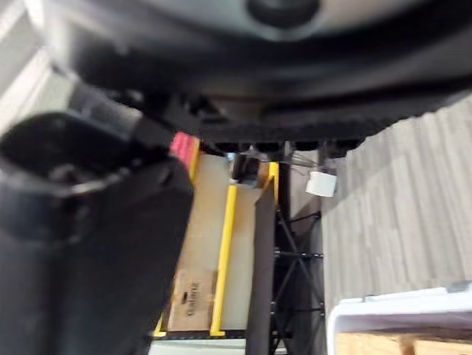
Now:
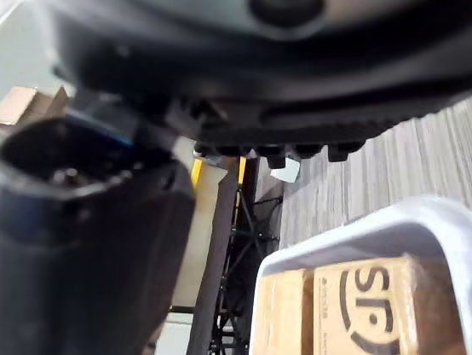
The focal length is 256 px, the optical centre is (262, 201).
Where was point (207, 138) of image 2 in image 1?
on the gripper
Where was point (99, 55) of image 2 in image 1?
on the gripper
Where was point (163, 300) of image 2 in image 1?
on the gripper
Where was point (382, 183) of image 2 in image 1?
[437, 195]
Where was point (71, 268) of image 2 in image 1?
on the gripper
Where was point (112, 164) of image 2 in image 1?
on the gripper
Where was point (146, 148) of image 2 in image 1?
on the gripper
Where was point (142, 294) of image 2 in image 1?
on the gripper
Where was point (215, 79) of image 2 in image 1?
on the gripper
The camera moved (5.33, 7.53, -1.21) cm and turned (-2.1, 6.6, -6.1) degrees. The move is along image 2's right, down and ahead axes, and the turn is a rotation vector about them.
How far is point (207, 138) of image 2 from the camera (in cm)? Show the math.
Same point in image 1: it moves with the camera, so can't triangulate
Estimated depth ~ 6.6 cm
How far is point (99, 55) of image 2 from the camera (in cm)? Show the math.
Same point in image 1: it moves with the camera, so can't triangulate
Estimated depth ~ 4.4 cm
